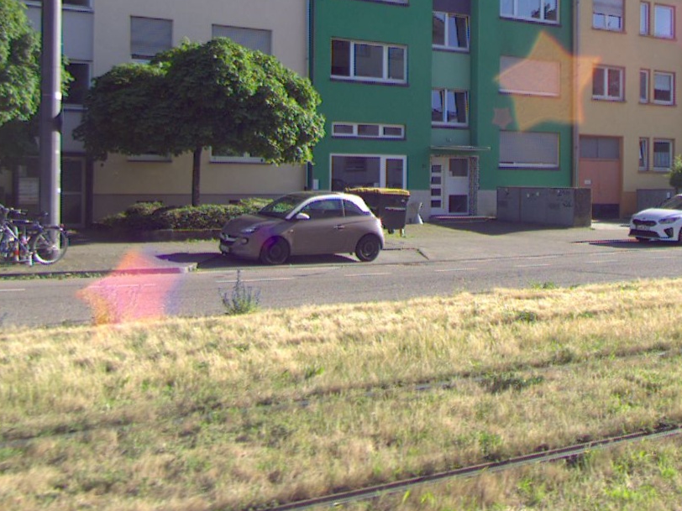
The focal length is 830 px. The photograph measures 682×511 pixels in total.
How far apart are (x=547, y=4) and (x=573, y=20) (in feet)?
4.08

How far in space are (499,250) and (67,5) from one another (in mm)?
14220

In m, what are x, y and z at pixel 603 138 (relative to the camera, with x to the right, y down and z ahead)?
(11.20, -4.78, 34.41)

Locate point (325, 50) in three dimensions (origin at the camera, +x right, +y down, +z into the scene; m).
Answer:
(-0.51, -6.70, 27.77)

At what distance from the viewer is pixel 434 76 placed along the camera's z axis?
30547mm

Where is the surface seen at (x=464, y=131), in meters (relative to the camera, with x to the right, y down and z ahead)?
(4.76, -4.60, 31.37)

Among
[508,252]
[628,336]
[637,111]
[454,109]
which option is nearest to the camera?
[628,336]

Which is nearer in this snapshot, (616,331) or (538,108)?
(616,331)

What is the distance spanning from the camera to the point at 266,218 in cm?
1751

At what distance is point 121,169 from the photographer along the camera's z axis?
82.2ft

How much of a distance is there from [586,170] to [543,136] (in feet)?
8.87

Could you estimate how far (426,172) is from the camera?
30.2m

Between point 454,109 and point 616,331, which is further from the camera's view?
point 454,109

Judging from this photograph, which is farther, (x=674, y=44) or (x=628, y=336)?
(x=674, y=44)

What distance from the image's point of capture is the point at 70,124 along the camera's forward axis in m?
24.3

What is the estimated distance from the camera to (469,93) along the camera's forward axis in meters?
31.0

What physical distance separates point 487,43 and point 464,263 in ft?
54.6

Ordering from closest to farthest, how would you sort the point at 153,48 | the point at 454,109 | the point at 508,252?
the point at 508,252 → the point at 153,48 → the point at 454,109

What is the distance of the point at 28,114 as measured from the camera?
18616 mm

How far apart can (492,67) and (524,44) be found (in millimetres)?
1896

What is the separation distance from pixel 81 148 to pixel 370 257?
1047 centimetres

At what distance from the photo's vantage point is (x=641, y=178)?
35.3 metres

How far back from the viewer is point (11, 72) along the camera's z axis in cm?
1753
